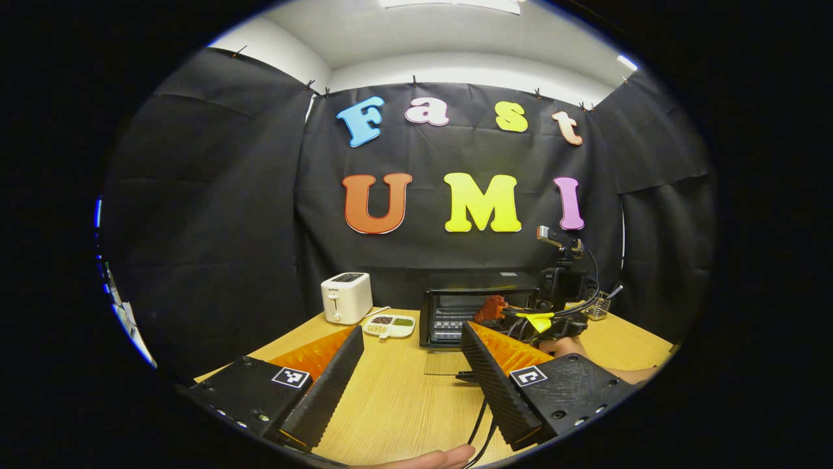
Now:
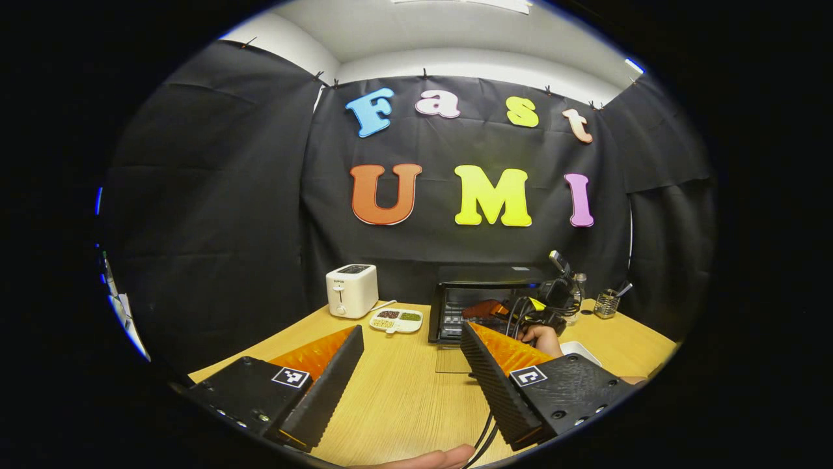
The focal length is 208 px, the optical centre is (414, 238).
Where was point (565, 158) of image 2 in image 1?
[555, 162]
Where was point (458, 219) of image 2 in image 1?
[448, 226]
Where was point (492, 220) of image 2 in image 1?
[482, 226]
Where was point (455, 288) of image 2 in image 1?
[445, 295]
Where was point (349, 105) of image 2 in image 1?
[340, 115]
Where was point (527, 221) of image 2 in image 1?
[517, 226]
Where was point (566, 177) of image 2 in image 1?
[556, 181]
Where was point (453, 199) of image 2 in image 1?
[443, 207]
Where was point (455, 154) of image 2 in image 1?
[444, 162]
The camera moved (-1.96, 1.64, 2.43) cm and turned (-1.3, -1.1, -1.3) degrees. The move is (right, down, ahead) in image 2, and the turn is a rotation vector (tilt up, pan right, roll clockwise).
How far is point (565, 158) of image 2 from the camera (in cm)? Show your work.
In image 1: (555, 162)
Lens distortion: too large to triangulate
Depth ~ 77.5 cm
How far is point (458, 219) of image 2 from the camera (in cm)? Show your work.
In image 1: (448, 226)
Lens distortion: small
Without the rotation = (448, 226) rotated by (1.3, 1.1, 1.3) degrees = (452, 222)
Disparity in x = 452 - 458 = -6 px, too small to triangulate
Depth ~ 82.4 cm
